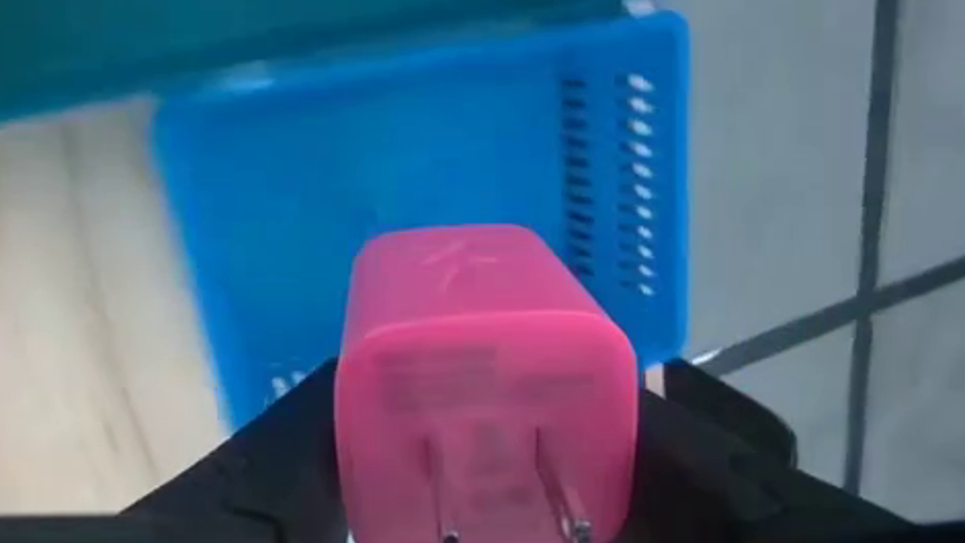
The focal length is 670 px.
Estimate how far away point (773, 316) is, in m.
1.54
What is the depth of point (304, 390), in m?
0.09
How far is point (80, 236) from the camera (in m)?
0.20
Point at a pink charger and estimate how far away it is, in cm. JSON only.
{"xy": [486, 400], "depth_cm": 7.2}
